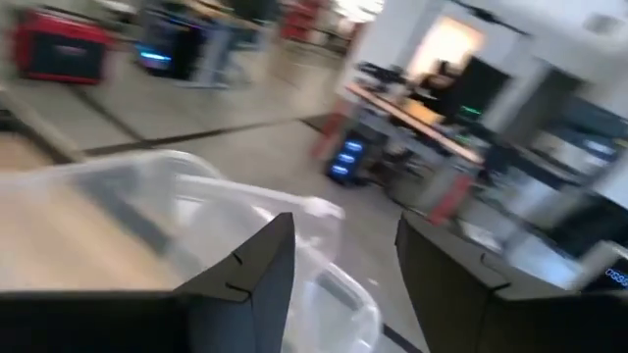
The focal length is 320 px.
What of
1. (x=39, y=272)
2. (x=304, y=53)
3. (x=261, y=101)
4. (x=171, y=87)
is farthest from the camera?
(x=304, y=53)

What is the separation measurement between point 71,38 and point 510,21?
13.302 ft

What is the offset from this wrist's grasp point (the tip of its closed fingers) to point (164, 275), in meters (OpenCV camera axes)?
(-0.186, 0.100, 0.263)

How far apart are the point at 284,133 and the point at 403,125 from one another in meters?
1.140

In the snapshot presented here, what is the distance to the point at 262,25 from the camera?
3275 millimetres

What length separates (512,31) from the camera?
11.162 ft

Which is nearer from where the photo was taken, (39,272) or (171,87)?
(39,272)

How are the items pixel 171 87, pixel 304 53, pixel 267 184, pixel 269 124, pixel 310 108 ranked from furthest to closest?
pixel 304 53 > pixel 310 108 > pixel 269 124 > pixel 171 87 > pixel 267 184

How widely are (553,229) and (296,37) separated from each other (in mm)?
4377

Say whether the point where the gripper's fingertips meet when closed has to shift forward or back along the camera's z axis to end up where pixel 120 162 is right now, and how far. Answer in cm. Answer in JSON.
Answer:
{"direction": "forward", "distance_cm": 15.7}

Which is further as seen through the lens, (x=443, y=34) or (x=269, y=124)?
(x=443, y=34)

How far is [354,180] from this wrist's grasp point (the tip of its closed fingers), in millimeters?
2871

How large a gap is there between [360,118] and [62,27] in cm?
223.1

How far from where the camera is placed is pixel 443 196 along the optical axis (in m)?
2.958

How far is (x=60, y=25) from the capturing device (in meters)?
1.853

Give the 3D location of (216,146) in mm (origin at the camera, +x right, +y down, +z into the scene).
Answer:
(-707, -205, 2321)

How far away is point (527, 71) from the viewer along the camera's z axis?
3.456m

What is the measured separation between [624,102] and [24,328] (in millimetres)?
4763

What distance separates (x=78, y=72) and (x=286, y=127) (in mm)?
1767

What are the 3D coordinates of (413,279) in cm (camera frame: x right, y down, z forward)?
(2.8, 3.0, 8.9)

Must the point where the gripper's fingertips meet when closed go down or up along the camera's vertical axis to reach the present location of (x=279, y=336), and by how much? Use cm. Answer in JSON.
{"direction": "down", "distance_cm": 2.3}

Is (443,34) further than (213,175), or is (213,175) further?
(443,34)

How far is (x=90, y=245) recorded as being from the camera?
1.180 feet

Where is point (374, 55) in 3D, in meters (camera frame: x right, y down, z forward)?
(0.759, -1.480, 3.931)

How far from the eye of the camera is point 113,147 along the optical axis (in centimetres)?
178.2

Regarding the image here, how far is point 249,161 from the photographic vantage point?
7.804ft

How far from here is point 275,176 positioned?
2.360m
